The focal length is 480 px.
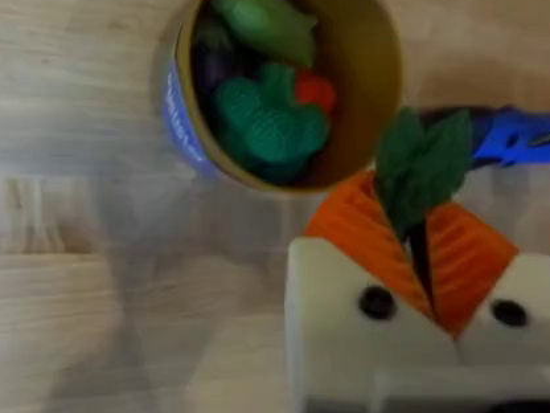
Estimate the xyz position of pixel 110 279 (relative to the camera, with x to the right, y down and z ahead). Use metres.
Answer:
(-0.110, 0.049, 0.320)

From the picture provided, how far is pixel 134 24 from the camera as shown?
0.337 metres

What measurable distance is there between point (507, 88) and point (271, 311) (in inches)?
14.31

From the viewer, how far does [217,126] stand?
11.38 inches

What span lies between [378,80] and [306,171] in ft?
0.252

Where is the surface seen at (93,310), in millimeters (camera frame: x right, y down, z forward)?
(-118, 68, 313)

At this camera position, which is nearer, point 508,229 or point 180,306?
point 180,306

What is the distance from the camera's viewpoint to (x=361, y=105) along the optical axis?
33.0 cm

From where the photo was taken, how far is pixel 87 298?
1.024ft

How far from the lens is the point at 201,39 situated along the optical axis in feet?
0.957

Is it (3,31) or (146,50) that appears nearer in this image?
(3,31)

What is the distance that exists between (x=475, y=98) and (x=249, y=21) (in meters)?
0.303

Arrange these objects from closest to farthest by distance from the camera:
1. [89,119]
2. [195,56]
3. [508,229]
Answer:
[195,56], [89,119], [508,229]

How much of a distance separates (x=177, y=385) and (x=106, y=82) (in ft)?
0.704

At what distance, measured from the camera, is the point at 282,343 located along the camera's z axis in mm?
378

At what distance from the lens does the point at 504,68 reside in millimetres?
524

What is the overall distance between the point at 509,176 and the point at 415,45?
0.586ft

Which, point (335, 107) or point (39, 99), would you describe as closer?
point (39, 99)

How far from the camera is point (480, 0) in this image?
0.512m

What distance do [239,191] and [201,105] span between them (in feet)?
0.302

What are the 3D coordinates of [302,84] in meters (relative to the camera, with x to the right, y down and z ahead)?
(0.018, -0.082, 0.323)

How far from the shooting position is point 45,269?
0.988 ft

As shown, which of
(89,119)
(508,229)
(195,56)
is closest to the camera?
(195,56)
